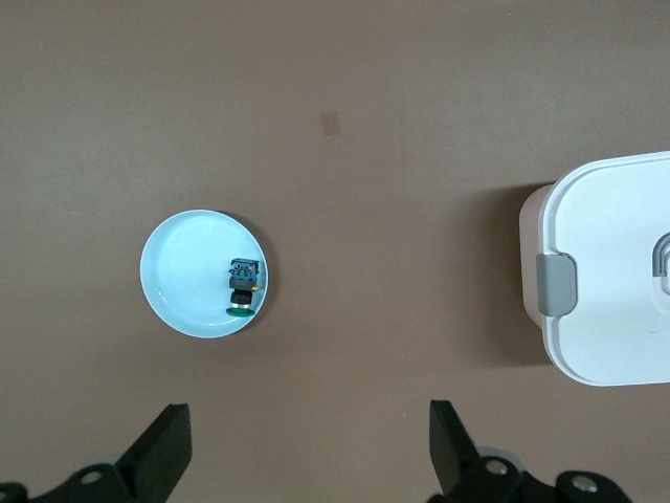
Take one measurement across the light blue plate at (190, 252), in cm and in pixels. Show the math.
Real size ≈ 18.4 cm
Edge pixels: (204, 210), (204, 337)
Size in the image = 337 − 210 = 127 px
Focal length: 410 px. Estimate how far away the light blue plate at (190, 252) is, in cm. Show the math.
Depth = focal length × real size ÷ size in the image = 410 × 18.4 ÷ 127 = 59.4 cm
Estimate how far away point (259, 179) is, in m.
0.564
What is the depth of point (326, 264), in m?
0.575
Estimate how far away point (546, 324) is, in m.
0.417
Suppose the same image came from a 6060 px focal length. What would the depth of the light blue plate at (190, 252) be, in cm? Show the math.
Depth = focal length × real size ÷ size in the image = 6060 × 18.4 ÷ 127 = 878.0 cm
